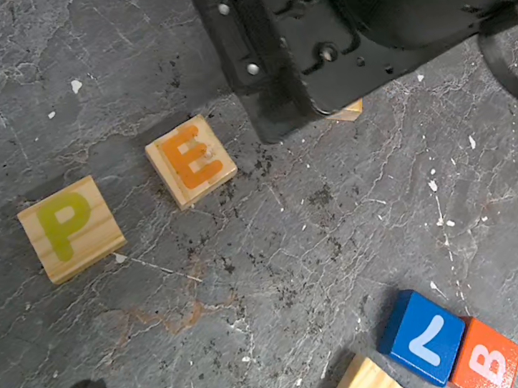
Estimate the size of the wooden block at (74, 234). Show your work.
Physical span ≈ 3.1 cm
Edge pixels: (53, 194), (90, 264)
Span in pixels = √((90 − 53)² + (264 − 194)²) = 79 px
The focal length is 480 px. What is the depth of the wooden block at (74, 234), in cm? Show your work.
Distance from the camera = focal length × physical span / span in pixels = 480 × 3.1 / 79 = 18.8 cm
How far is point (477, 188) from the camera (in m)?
0.263
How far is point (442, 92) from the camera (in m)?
0.276
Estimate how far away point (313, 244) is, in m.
0.230
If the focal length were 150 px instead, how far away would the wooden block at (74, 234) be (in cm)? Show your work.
Distance from the camera = focal length × physical span / span in pixels = 150 × 3.1 / 79 = 5.9 cm
